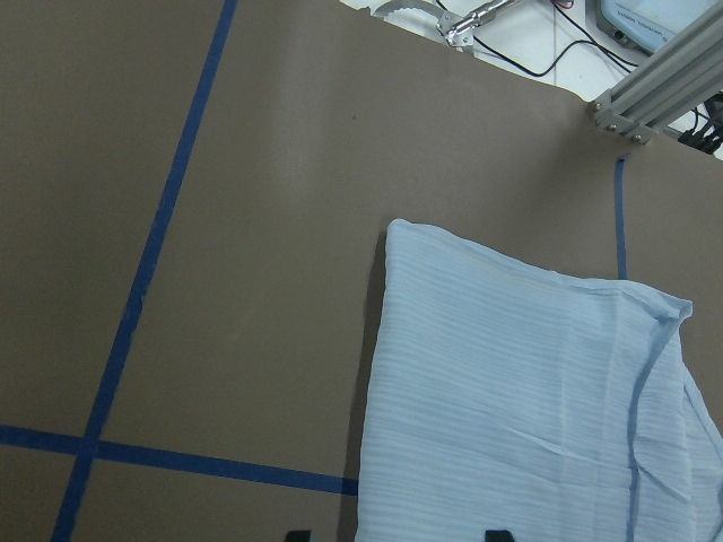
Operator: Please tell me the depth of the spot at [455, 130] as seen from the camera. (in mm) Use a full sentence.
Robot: The camera sees the spot at [455, 130] at a depth of 474 millimeters.
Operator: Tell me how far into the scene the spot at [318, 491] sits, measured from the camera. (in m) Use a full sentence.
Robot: Relative to the camera, the spot at [318, 491] sits at a depth of 0.334 meters.
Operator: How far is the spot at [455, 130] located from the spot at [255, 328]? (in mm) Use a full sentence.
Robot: The vector from the spot at [455, 130] to the spot at [255, 328] has a length of 257 millimeters.
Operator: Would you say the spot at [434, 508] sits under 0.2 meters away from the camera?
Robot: no
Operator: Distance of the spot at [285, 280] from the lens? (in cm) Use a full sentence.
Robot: The spot at [285, 280] has a depth from the camera of 37.3 centimeters.
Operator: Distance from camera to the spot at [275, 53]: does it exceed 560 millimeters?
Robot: no
